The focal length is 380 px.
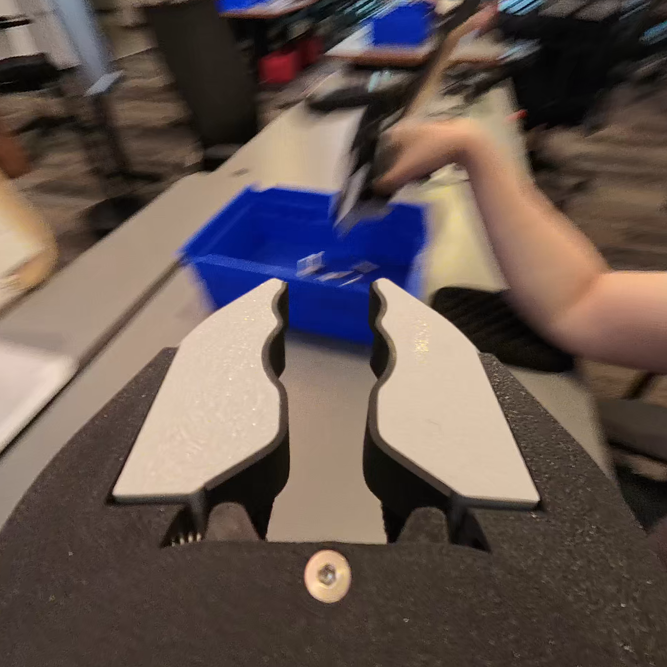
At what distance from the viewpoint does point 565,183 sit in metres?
2.35

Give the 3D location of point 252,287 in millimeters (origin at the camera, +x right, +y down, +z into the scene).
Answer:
(-103, -60, 475)

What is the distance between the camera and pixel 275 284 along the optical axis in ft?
0.39

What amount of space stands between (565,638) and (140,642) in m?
0.05

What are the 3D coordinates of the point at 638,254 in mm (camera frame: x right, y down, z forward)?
(1454, -392, 1814)

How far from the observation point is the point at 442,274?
0.59 metres

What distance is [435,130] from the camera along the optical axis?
418 millimetres

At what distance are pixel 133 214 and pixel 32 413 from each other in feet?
6.13

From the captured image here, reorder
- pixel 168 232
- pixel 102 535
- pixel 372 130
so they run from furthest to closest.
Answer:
pixel 168 232 → pixel 372 130 → pixel 102 535

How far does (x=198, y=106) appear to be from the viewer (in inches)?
48.79

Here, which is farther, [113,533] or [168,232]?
[168,232]

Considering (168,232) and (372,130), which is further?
(168,232)

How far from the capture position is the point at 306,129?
1.14 m

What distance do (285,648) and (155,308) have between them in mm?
559

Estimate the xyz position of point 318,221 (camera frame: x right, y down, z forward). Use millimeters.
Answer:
(-26, -185, 608)

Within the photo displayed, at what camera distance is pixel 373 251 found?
24.25 inches

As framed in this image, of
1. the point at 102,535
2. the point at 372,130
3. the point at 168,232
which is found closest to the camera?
the point at 102,535

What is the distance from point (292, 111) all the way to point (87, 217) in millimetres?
1324

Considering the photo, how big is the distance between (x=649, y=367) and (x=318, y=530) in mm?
360

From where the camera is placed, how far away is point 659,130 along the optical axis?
2.95 metres

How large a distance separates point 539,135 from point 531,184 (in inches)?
17.14

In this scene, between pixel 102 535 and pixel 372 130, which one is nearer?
pixel 102 535

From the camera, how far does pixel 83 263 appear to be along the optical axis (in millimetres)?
615
